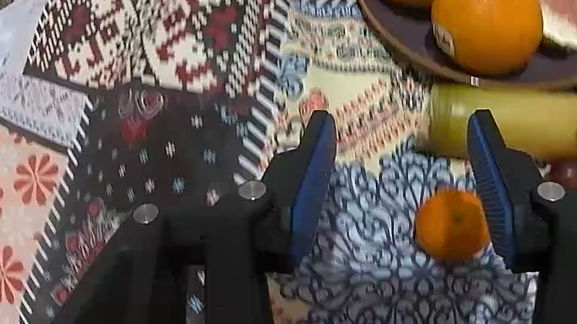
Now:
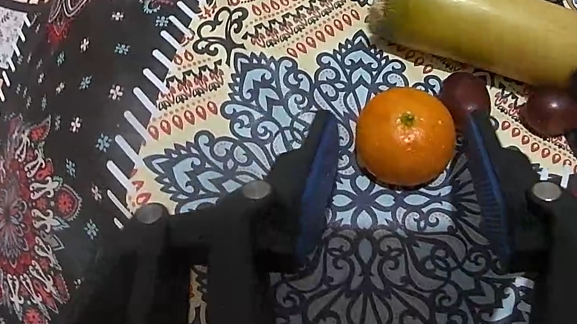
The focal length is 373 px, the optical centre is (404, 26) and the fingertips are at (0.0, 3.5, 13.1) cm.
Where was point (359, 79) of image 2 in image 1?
[414, 177]
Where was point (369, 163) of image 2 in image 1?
[428, 248]
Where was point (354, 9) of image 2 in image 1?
[406, 116]
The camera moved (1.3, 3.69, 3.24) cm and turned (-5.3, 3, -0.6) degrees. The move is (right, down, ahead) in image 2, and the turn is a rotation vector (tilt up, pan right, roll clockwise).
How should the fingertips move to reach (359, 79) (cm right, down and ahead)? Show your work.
Match in image 1: (414, 177)
Lens distortion: too large to triangulate
Depth by eye ≈ 14.5 cm
Right of the camera = (x - centre x) · depth / focal length = (359 - 404) · 14.5 / 373 = -1.7 cm
Down from the camera = (y - centre y) · depth / focal length = (79 - 26) · 14.5 / 373 = 2.1 cm
From the fingertips = (right, down, depth) - fingertips = (-1.7, 2.1, 14.5) - (0.0, 3.5, 13.1) = (-1.7, -1.4, 1.4) cm
Between the fingers? no
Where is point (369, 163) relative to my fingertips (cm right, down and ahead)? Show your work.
Match in image 1: (428, 248)
Lens distortion: too large to triangulate
Depth by eye ≈ 11.3 cm
Right of the camera ≈ -1.1 cm
Down from the camera ≈ 4.4 cm
From the fingertips = (right, down, depth) - fingertips = (-1.1, 4.4, 11.3) - (0.0, 3.5, 13.1) = (-1.1, 0.9, -1.8) cm
Between the fingers? yes
